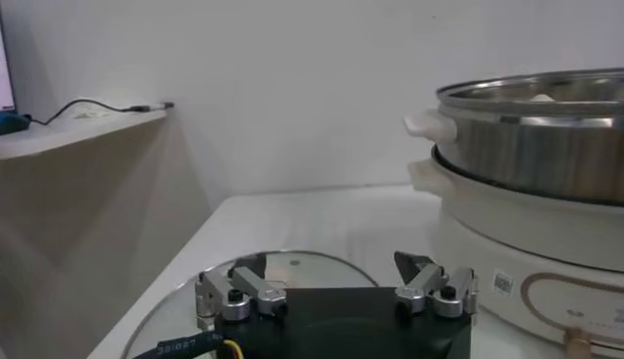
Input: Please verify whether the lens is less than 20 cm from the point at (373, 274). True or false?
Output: false
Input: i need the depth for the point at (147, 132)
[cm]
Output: 69.2 cm
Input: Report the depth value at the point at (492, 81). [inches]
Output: 17.1 in
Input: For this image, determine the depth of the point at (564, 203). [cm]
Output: 23.6 cm
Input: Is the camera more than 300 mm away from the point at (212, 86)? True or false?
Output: true
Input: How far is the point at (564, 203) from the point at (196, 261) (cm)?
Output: 45.2 cm
